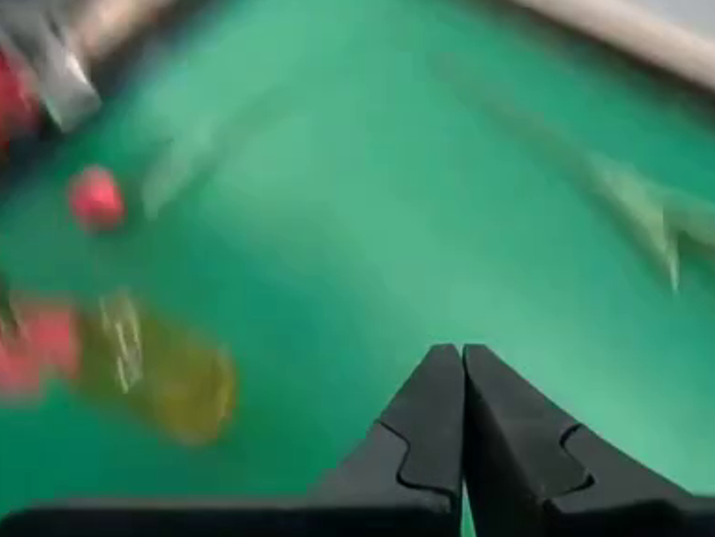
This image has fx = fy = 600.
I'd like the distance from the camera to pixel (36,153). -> 649 mm
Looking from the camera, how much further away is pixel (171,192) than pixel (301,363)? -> 131 mm
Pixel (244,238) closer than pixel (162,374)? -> nope
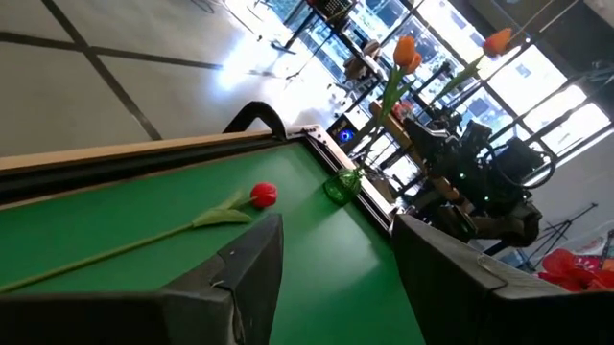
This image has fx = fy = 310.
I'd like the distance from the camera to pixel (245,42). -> 3631 mm
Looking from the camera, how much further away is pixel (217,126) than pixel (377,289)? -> 1574 mm
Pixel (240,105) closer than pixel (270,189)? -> nope
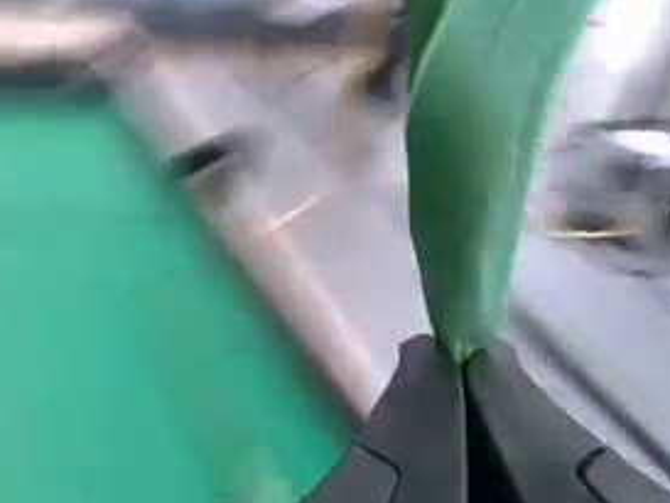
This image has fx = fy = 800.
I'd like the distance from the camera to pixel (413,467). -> 70 mm
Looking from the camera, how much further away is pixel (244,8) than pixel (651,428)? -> 1662 mm
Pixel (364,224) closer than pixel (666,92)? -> yep
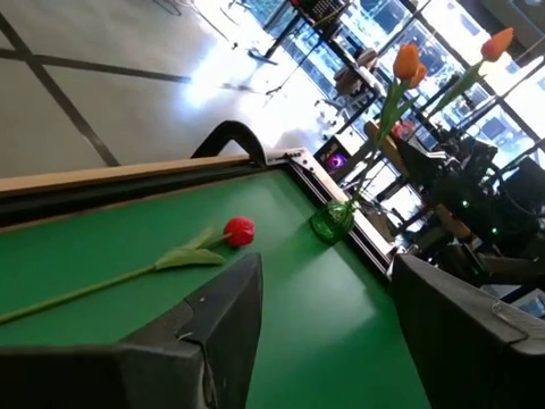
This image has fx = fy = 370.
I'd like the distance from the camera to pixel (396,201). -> 3130 mm
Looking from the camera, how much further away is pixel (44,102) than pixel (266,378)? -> 1296 mm
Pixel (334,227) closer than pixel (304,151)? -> yep
